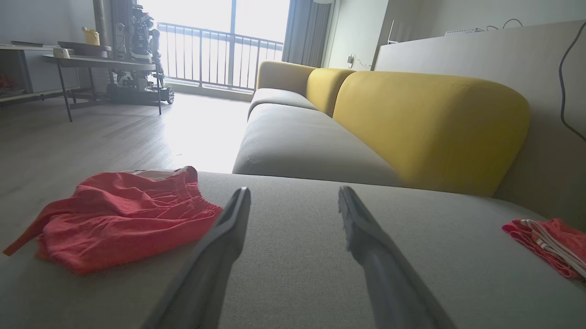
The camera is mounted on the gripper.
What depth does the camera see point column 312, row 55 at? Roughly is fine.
It's 11 feet away.
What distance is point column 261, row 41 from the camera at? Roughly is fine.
Maybe 11 feet.
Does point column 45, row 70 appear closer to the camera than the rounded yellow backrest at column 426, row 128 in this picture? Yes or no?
no
